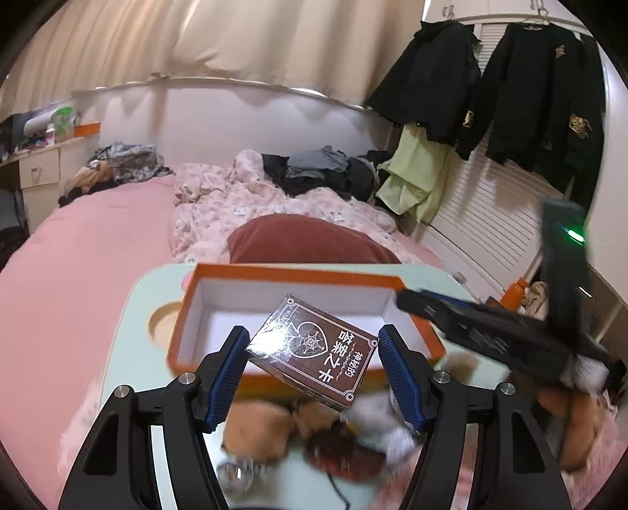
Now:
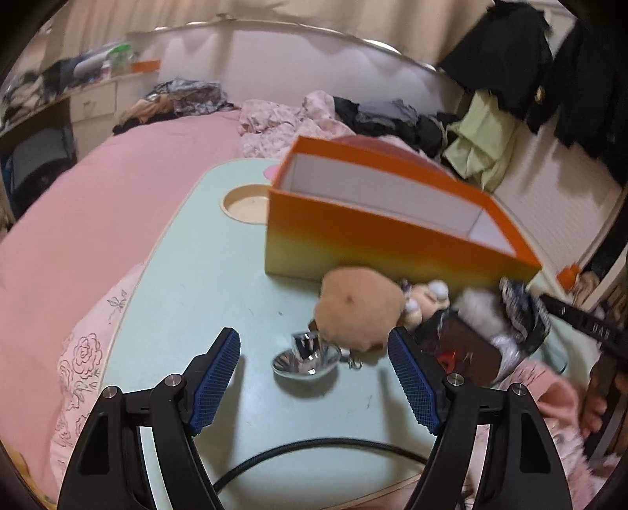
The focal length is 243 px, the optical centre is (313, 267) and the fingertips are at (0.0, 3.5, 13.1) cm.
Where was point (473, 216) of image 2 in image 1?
[383, 298]
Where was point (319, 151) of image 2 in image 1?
[222, 274]
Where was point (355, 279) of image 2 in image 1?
[247, 415]
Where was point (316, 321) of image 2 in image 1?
[225, 445]
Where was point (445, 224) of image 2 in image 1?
[354, 311]
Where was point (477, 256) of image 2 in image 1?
[363, 373]
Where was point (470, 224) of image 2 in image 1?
[381, 305]
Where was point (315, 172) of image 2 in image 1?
[220, 291]
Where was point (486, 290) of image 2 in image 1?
[381, 389]
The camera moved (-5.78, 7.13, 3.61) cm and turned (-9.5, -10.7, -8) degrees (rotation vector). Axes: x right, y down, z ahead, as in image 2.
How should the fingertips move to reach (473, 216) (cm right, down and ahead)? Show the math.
Same point in image 1: (383, 298)
Lens distortion: too large to triangulate
Estimated depth ≈ 25.4 cm
Right of the camera ≈ 20.2 cm
Down from the camera ≈ -6.5 cm
From the fingertips = (right, down, depth) - fingertips = (20.2, -6.5, 25.4) - (0.0, 3.5, 13.1) = (20.2, -10.0, 12.3) cm
If I closed now, would that point be between the fingertips? no
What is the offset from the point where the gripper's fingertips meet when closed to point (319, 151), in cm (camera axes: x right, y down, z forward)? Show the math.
Same point in image 1: (222, 274)
Lens distortion: too large to triangulate
Estimated depth ≈ 22.4 cm
Right of the camera ≈ 0.5 cm
Down from the camera ≈ -11.7 cm
From the fingertips = (right, down, depth) - fingertips = (0.5, -11.7, 22.4) - (0.0, 3.5, 13.1) = (0.5, -15.2, 9.3) cm
If I closed now, would that point be between the fingertips? no
